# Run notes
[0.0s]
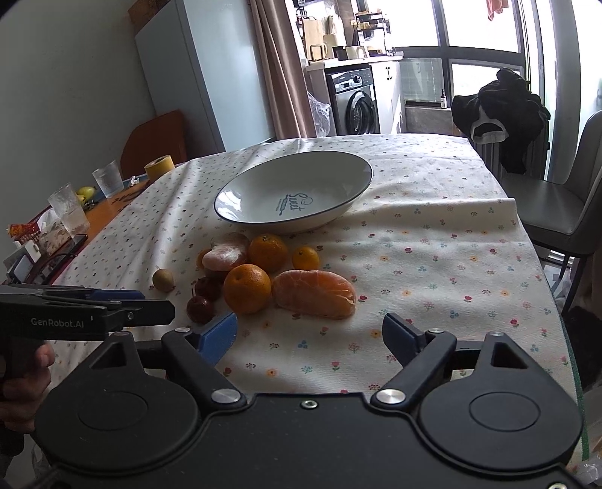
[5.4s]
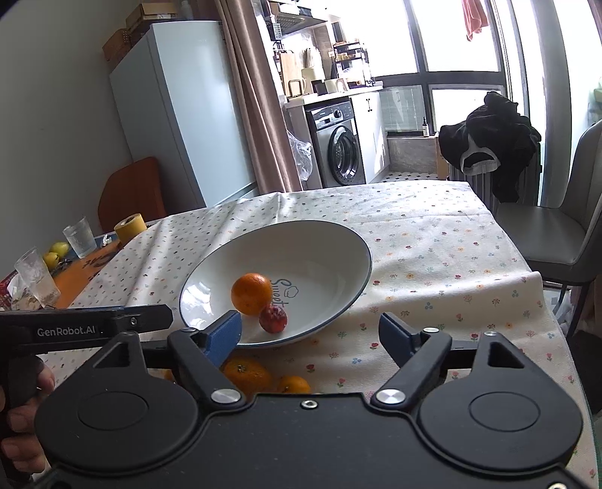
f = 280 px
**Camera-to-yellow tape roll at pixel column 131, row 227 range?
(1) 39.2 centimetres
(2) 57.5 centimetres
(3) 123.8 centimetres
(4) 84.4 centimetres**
2

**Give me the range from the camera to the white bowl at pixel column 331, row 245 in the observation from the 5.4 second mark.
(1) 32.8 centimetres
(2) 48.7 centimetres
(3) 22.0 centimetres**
1

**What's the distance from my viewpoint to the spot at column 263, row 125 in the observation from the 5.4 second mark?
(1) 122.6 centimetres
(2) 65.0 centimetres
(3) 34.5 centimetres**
1

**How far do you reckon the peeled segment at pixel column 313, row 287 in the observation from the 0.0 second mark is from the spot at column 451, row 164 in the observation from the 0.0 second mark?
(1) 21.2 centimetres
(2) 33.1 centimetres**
2

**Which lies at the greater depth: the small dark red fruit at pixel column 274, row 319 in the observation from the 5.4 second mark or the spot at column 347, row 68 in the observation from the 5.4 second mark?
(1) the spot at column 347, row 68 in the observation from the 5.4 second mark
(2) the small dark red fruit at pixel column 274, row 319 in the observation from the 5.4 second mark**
1

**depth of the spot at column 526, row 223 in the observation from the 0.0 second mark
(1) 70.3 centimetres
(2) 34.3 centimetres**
1

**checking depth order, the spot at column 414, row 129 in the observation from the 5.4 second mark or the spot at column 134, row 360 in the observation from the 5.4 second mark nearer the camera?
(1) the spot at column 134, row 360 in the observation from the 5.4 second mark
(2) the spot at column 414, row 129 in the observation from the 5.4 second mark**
1

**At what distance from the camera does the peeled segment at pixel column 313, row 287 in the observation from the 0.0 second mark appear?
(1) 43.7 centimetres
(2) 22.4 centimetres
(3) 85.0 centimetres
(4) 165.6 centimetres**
2

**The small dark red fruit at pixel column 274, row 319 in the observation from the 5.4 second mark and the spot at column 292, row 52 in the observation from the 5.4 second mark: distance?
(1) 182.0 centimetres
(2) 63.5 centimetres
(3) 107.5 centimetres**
1

